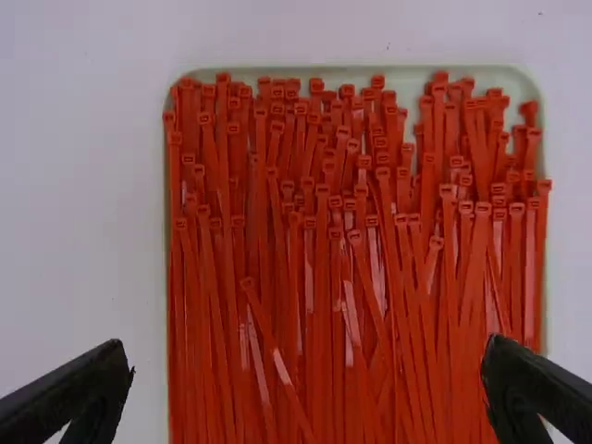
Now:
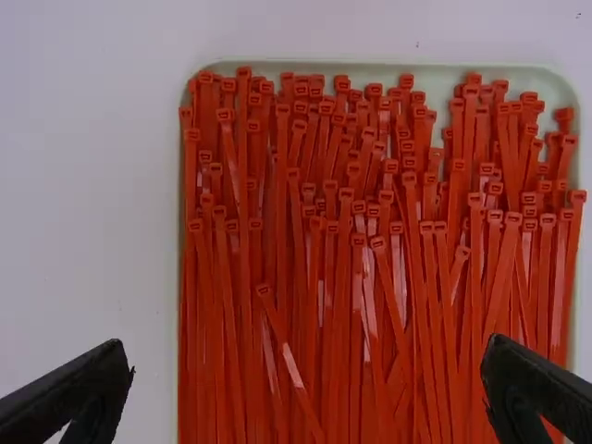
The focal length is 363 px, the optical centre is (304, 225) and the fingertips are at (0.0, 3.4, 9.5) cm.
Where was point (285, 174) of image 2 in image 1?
[264, 173]
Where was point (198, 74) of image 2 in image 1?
[179, 81]
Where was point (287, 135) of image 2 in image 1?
[265, 136]
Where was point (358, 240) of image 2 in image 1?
[335, 233]
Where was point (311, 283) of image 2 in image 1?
[293, 275]
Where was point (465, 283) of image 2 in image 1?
[440, 271]
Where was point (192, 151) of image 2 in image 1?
[176, 154]
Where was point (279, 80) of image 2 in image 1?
[257, 85]
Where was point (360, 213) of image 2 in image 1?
[336, 207]
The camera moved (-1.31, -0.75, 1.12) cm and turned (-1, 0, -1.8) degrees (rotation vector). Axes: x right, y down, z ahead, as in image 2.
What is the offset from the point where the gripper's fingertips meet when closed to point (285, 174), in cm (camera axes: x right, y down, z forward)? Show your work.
Match in image 1: (264, 173)
Lens distortion: small
Corrected for the turn = (264, 173) rotated by (1, 0, 1.8) degrees = (266, 165)
Disparity in x = 266 − 285 = -19 px
Pixels from centre = 266 − 304 = -38 px
Depth = (focal length × move right − pixels from centre × move ahead) / disparity = (363 × (-1.31) − (-38) × 1.12) / (-19) = (-475.53 − (-42.56)) / (-19) = -432.97 / (-19) = 22.8 cm
Right of the camera = (x − centre x) × depth / focal length = (285 − 304) × 22.8 / 363 = -1.2 cm
Down from the camera = (y − centre y) × depth / focal length = (174 − 225) × 22.8 / 363 = -3.2 cm
From the fingertips = (right, down, depth) − fingertips = (-1.2, -3.2, 22.8) − (0.0, 3.4, 9.5) = (-1.2, -6.6, 13.3) cm
Would closing now pinch that exact spot? no
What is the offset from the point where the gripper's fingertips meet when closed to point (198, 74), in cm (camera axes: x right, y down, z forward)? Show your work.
Match in image 1: (179, 81)
Lens distortion: small
Corrected for the turn = (179, 81) rotated by (1, 0, 1.8) degrees = (183, 70)
Disparity in x = 183 − 198 = -15 px
Pixels from centre = 183 − 304 = -121 px
Depth = (focal length × move right − pixels from centre × move ahead) / disparity = (363 × (-1.31) − (-121) × 1.12) / (-15) = (-475.53 − (-135.52)) / (-15) = -340.01 / (-15) = 22.7 cm
Right of the camera = (x − centre x) × depth / focal length = (198 − 304) × 22.7 / 363 = -6.6 cm
Down from the camera = (y − centre y) × depth / focal length = (74 − 225) × 22.7 / 363 = -9.4 cm
From the fingertips = (right, down, depth) − fingertips = (-6.6, -9.4, 22.7) − (0.0, 3.4, 9.5) = (-6.6, -12.8, 13.2) cm
Would closing now pinch that exact spot? no
